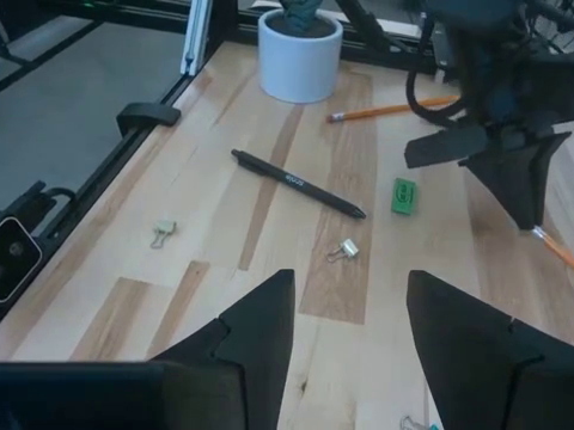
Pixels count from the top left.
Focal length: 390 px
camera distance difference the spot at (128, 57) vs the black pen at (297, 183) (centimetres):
192.7
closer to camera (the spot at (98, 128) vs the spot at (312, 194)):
spot at (312, 194)
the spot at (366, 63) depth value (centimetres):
54.3
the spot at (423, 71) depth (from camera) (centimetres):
52.9
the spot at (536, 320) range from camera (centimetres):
27.1
